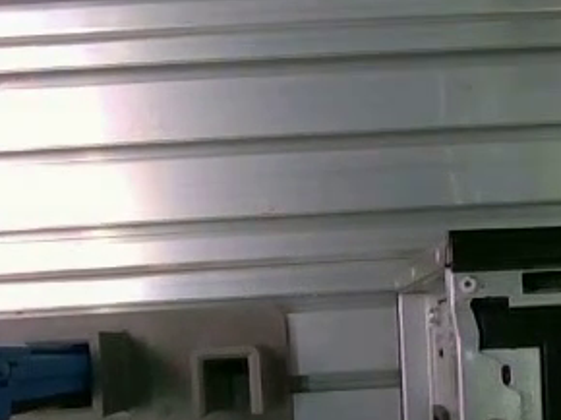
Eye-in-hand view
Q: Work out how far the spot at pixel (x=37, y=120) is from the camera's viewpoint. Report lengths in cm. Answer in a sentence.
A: The range from the camera to the spot at pixel (x=37, y=120) is 40.1 centimetres.
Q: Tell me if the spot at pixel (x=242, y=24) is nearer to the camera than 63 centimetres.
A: yes
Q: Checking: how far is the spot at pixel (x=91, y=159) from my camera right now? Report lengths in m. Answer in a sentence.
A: Looking through the camera, the spot at pixel (x=91, y=159) is about 0.396 metres away.
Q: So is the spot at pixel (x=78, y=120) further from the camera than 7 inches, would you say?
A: yes
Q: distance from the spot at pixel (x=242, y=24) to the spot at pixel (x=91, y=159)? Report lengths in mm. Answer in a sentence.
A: The spot at pixel (x=242, y=24) and the spot at pixel (x=91, y=159) sit about 101 millimetres from each other.
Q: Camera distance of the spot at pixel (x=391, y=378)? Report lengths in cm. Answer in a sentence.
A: From where the picture was taken, the spot at pixel (x=391, y=378) is about 36.8 centimetres away.
